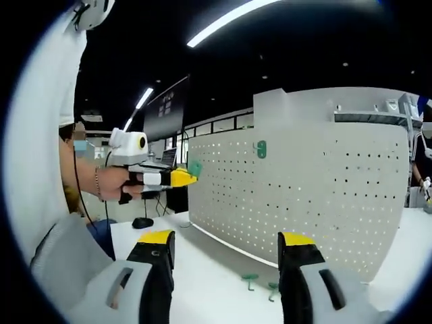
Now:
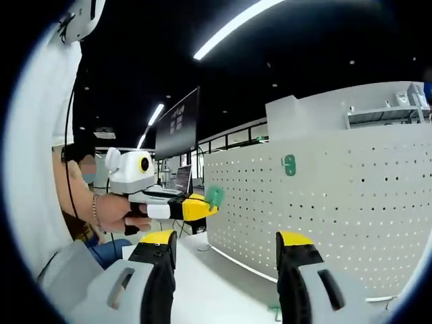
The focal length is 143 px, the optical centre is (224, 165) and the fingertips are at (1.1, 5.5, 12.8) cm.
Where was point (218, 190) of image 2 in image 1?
[198, 164]
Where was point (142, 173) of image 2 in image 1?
[139, 150]
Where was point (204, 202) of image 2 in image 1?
[187, 173]
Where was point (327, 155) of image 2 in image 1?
[304, 142]
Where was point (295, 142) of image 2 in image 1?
[274, 129]
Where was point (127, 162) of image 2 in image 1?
[129, 139]
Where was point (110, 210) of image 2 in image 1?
[111, 179]
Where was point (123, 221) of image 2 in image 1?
[121, 189]
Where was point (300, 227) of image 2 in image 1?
[275, 204]
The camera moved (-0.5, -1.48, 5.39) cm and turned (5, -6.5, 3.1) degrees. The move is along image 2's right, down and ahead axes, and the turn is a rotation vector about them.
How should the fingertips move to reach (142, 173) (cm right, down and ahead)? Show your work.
Same point in image 1: (139, 150)
Lens distortion: too large to triangulate
Estimated depth: about 20.2 cm
Right of the camera: about -13.1 cm
Down from the camera: about 1.3 cm
From the fingertips = (right, down, depth) - fingertips = (-13.1, 1.3, 20.2) - (1.1, 5.5, 12.8) = (-14.2, -4.2, 7.4) cm
Is that point where the fingertips would close? no
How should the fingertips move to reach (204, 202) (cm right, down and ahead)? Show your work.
Same point in image 1: (187, 173)
Lens distortion: too large to triangulate
Estimated depth: about 19.4 cm
Right of the camera: about -2.8 cm
Down from the camera: about 5.2 cm
From the fingertips = (right, down, depth) - fingertips = (-2.8, 5.2, 19.4) - (1.1, 5.5, 12.8) = (-3.9, -0.3, 6.6) cm
Is that point where the fingertips would close? no
